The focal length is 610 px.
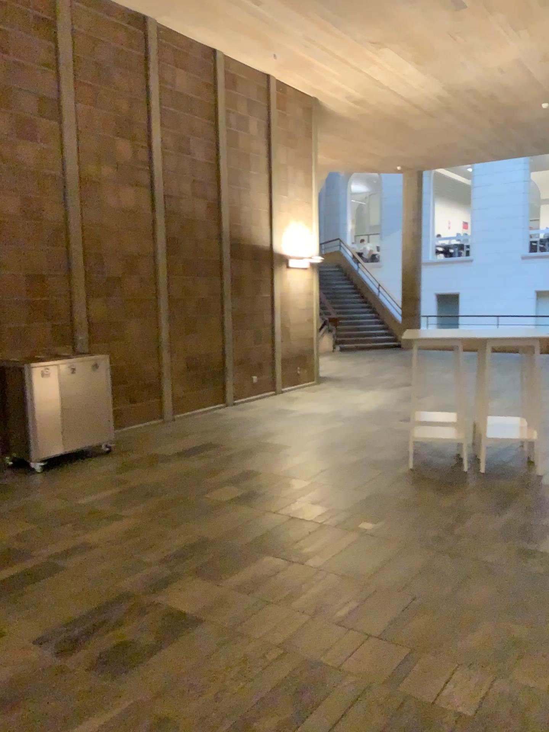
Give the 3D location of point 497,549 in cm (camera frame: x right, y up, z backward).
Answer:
(133, -111, -366)

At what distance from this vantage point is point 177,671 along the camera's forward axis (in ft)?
8.38

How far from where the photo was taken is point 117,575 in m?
3.44

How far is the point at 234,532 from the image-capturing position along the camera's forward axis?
13.2ft

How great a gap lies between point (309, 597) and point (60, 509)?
222 cm

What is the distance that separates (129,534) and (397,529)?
5.78 ft

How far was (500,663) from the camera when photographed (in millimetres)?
2562

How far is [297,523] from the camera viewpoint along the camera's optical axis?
13.6 ft

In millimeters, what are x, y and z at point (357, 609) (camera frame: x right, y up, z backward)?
(404, -1210, -3021)

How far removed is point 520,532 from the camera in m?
3.91

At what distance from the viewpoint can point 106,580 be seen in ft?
11.1

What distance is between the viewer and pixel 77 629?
2.89 meters

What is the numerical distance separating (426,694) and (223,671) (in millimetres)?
820

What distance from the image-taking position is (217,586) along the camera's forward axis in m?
3.29

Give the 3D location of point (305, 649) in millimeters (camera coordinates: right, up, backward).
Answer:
(134, -1258, -2699)
